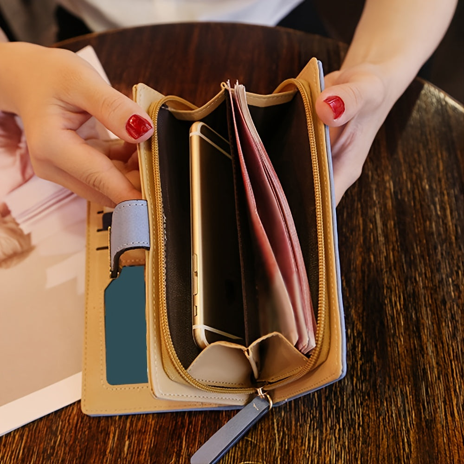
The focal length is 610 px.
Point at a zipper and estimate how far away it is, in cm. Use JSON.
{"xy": [161, 254], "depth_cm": 34.7}
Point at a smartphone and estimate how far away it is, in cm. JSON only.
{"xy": [214, 242], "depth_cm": 37.0}
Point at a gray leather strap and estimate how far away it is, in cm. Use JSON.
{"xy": [128, 230], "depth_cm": 34.5}
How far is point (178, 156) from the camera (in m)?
0.391
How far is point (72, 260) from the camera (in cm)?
44.5
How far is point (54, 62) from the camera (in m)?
0.402
